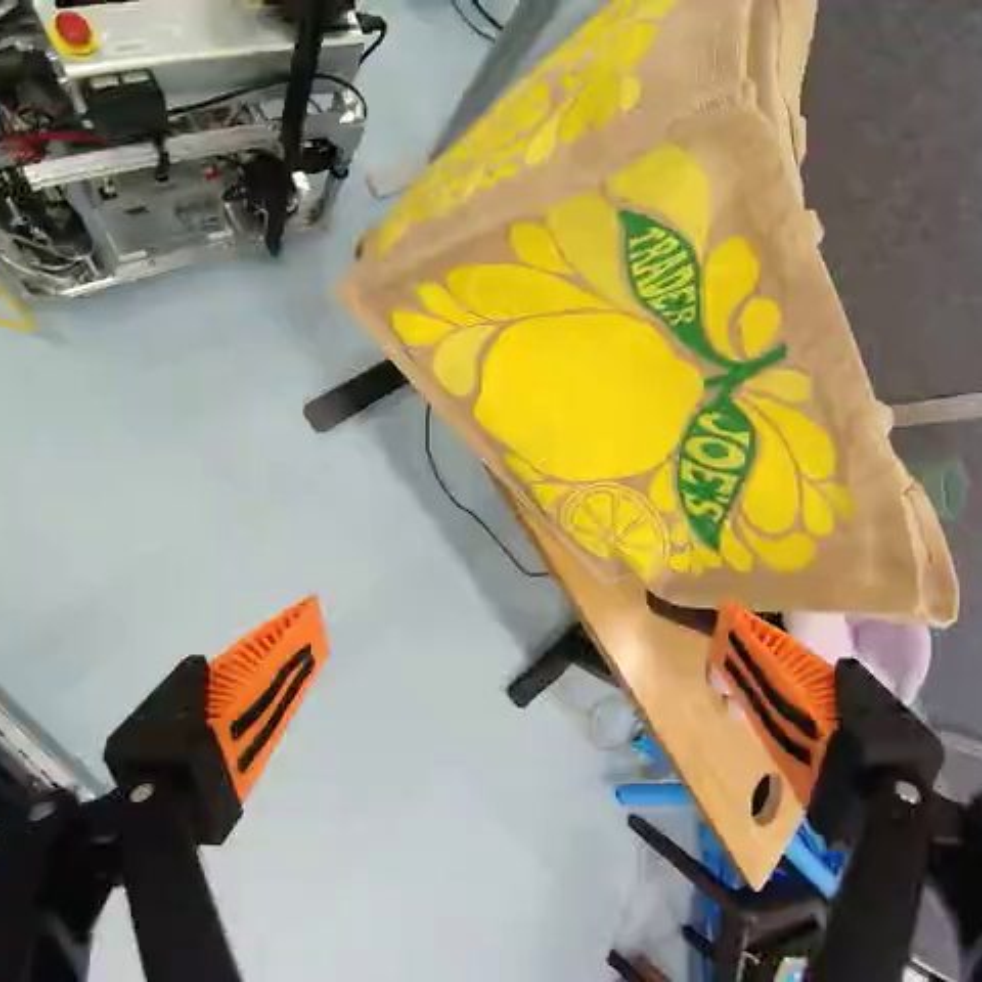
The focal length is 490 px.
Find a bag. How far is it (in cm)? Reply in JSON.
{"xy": [596, 285], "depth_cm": 33.6}
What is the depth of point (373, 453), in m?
1.11
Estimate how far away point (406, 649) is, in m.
1.15
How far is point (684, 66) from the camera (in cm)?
20.8
